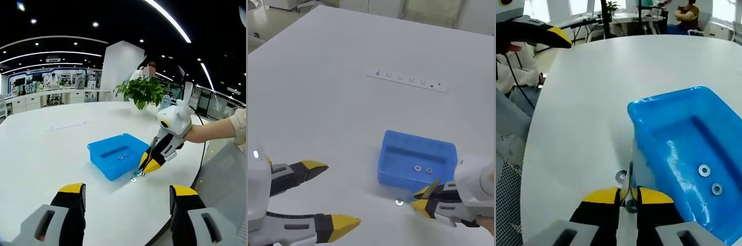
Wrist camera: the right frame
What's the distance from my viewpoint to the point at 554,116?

23.5 centimeters

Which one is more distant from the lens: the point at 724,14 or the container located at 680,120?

the point at 724,14

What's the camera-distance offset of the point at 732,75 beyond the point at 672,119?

11.3 centimeters

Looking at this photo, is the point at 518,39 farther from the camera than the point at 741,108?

no

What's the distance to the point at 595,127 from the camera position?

21.0 centimeters

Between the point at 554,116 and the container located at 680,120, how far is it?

20.7 centimeters

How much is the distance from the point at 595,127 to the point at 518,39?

19.4 centimeters

